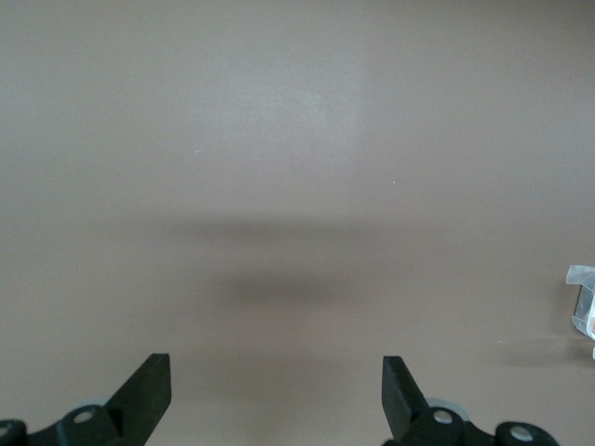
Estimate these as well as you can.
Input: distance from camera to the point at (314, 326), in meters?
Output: 0.539 m or so.
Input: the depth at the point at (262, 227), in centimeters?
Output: It's about 50.5 cm away.
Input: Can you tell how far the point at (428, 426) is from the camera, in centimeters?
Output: It's about 10.0 cm away.
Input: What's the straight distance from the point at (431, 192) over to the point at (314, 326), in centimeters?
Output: Around 25.9 cm.
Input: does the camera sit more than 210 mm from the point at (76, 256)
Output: yes
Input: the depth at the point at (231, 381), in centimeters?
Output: Around 54.9 cm.
